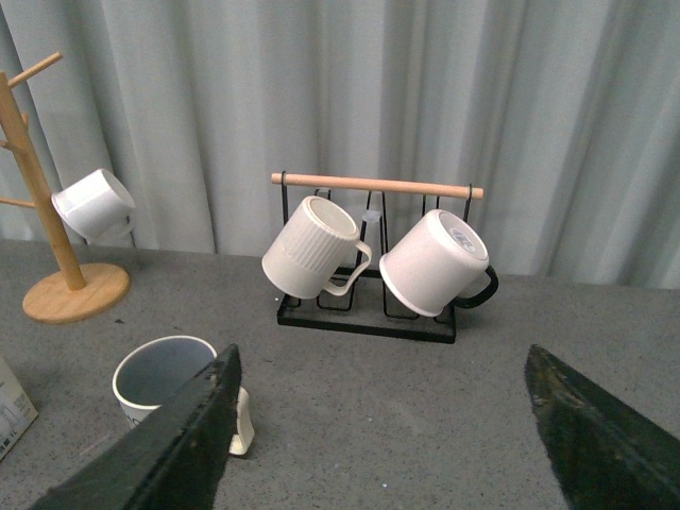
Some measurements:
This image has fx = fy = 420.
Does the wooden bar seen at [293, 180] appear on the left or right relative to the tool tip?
Left.

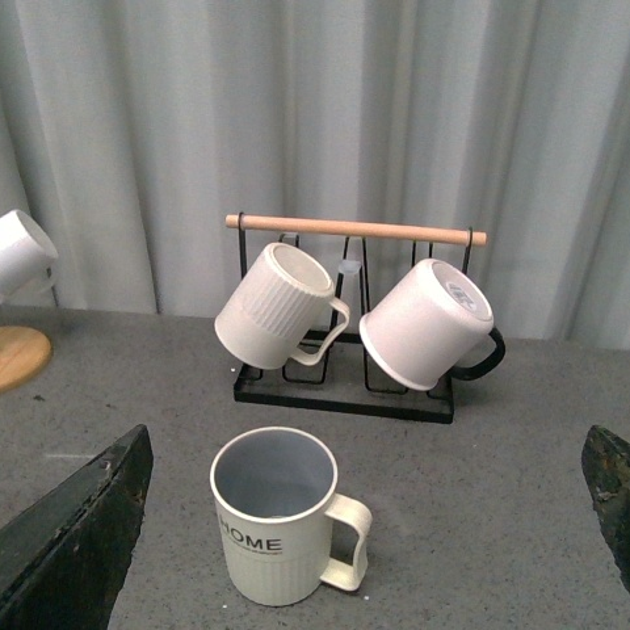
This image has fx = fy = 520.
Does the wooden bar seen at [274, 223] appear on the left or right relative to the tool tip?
Left.

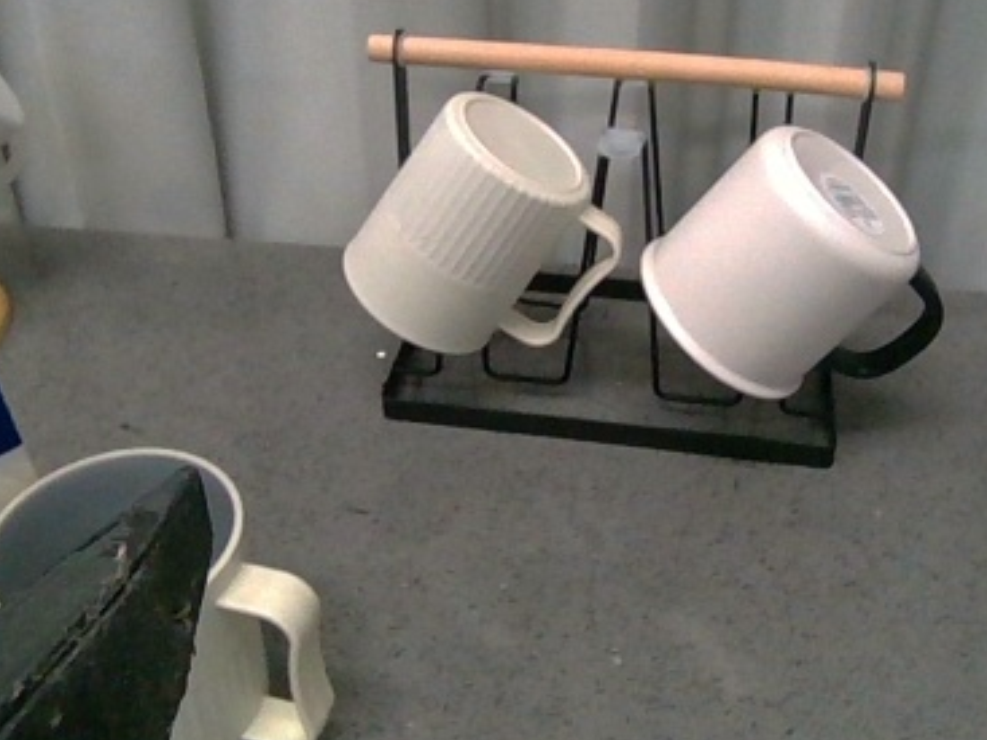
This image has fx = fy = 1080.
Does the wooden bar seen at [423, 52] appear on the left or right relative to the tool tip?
Left.

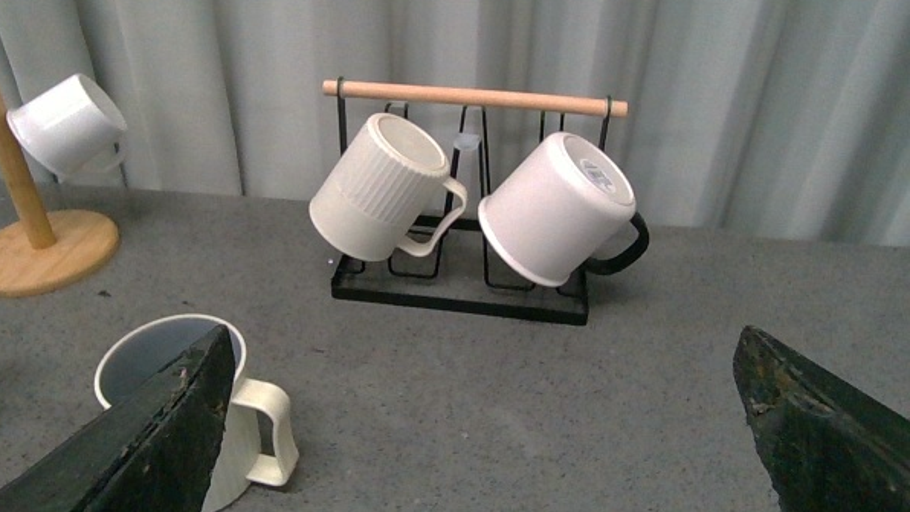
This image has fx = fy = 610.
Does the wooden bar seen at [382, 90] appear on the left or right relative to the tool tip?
Left.

